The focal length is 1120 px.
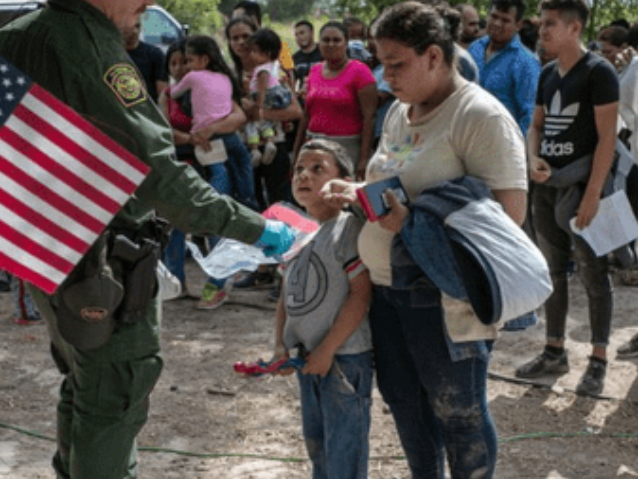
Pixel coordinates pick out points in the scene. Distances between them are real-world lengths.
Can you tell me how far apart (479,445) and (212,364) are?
9.38 feet

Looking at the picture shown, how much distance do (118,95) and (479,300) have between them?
4.01 ft

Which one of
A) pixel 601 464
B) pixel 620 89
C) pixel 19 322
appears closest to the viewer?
pixel 601 464

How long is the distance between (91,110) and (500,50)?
4.08 m

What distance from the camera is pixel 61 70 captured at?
3313 millimetres

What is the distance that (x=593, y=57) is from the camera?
5.29 m

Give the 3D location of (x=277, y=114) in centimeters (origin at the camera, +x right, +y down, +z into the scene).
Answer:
(-30, -90, 809)

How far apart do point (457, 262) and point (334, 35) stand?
4.21 m

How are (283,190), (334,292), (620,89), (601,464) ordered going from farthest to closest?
(283,190) > (620,89) > (601,464) > (334,292)

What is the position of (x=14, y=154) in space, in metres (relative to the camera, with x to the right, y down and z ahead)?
(-0.81, -0.23, 3.02)

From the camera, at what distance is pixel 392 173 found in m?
3.53

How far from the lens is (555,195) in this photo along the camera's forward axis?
18.3 ft

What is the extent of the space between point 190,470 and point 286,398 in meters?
1.00

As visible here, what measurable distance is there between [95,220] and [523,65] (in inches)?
163

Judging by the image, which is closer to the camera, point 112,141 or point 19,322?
point 112,141

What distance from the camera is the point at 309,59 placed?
11.1m

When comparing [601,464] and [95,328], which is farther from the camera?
[601,464]

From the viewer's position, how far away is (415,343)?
11.5 ft

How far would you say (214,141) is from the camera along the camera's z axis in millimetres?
7453

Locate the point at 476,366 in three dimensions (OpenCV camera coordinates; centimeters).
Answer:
(49, 40, 348)

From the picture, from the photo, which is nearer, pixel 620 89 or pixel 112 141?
pixel 112 141

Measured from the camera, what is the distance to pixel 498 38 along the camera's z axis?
22.6 feet

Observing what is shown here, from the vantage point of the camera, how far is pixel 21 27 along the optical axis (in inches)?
134
